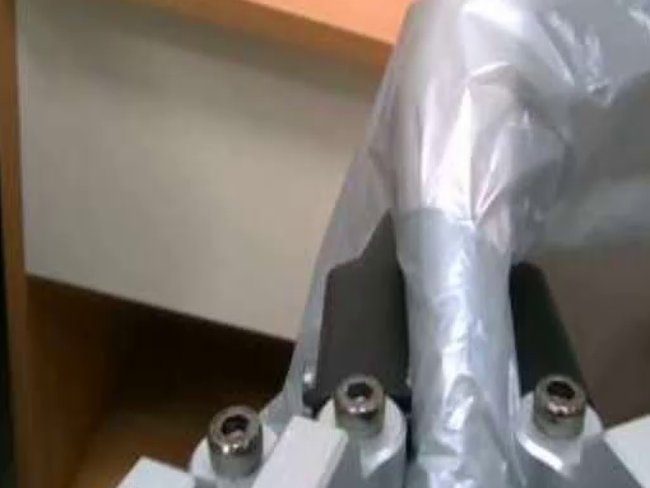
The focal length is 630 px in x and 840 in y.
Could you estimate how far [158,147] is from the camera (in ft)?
1.160

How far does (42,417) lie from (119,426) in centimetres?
14.4

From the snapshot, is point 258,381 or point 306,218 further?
point 258,381

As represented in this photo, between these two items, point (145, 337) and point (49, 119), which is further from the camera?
point (145, 337)

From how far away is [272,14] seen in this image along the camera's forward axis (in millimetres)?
306

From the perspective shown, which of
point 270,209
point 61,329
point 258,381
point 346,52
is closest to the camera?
point 346,52

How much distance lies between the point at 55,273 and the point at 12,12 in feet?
0.396

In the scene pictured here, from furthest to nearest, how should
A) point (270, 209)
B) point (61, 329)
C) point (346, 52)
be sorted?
point (61, 329)
point (270, 209)
point (346, 52)

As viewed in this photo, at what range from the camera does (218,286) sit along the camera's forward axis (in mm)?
386

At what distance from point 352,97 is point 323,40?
0.033 meters

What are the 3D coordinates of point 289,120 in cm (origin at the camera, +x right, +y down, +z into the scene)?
(-1.8, -5.0, 34.0)

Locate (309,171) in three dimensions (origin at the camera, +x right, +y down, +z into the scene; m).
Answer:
(-0.008, -0.031, 0.351)

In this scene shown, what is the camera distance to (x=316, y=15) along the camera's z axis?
0.310 meters

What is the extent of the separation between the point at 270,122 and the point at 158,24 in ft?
0.224

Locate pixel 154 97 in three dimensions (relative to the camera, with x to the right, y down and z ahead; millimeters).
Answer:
(-91, -59, 342)

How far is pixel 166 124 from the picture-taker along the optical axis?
13.71 inches

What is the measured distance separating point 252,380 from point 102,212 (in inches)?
13.14

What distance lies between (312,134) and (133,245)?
123 millimetres

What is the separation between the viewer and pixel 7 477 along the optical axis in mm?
609

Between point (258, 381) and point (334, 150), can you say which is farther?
point (258, 381)

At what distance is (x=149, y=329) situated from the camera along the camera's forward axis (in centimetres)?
70.5

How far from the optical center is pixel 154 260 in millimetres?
383

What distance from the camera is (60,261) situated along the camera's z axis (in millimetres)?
390
